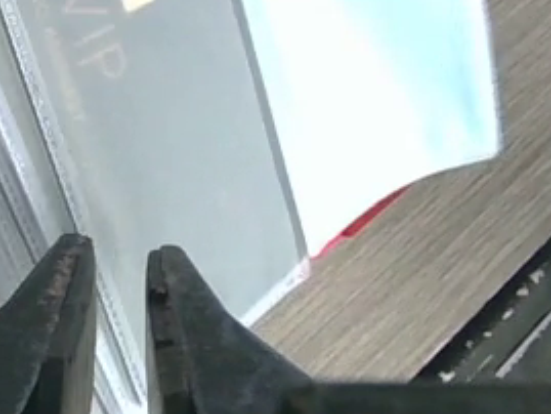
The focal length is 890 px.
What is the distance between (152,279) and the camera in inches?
4.90

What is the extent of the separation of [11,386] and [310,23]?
5.23 inches

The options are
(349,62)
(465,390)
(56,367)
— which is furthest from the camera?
(349,62)

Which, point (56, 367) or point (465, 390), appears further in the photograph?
point (56, 367)

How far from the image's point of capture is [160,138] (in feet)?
0.545

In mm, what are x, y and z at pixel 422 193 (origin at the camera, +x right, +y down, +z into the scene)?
(41, -4, 263)

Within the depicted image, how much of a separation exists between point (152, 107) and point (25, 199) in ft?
0.099

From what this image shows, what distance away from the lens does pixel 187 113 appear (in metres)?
0.172

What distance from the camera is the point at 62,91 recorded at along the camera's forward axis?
148 mm

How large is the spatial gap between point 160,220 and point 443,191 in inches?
4.80

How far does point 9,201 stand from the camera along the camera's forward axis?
148 mm

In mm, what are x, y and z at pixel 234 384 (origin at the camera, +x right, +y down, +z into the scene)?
(-4, 17, 88)

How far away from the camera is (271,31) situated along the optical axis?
0.193m

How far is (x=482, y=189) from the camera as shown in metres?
0.283

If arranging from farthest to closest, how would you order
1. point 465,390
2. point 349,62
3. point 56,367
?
point 349,62, point 56,367, point 465,390

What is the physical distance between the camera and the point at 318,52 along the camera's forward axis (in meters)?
0.202

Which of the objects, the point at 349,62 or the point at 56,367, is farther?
the point at 349,62

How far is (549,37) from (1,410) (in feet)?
0.837

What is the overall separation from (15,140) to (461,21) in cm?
11.6

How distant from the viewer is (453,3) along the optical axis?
21.2cm

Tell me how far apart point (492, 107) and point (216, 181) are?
3.31 inches

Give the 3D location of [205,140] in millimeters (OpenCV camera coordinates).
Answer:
(-14, -13, 176)
